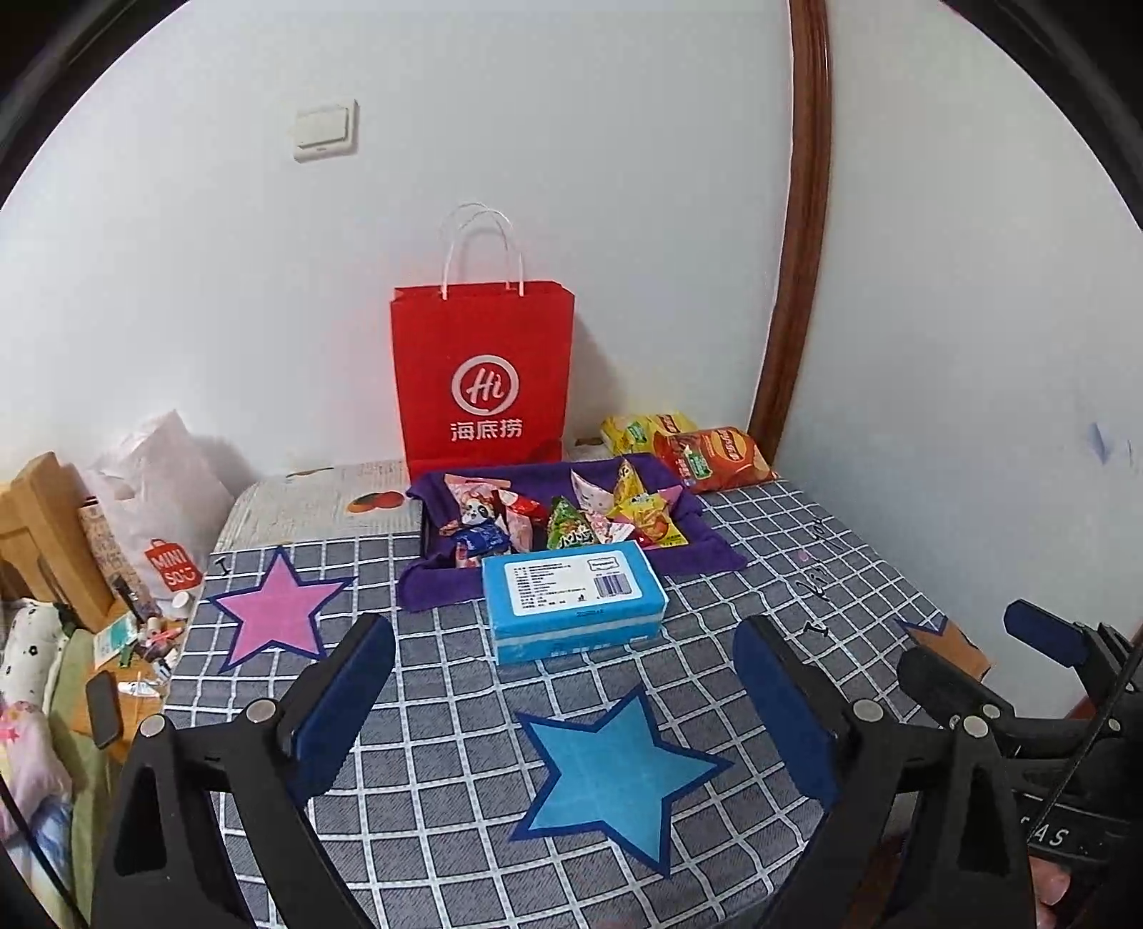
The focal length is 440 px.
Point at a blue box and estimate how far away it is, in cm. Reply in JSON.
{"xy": [565, 601], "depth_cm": 36.9}
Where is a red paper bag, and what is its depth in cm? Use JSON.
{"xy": [482, 356], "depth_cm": 51.3}
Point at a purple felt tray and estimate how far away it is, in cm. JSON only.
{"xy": [430, 585], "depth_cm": 41.7}
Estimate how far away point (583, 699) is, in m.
0.347
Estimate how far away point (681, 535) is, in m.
0.493
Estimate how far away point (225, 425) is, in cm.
53.8
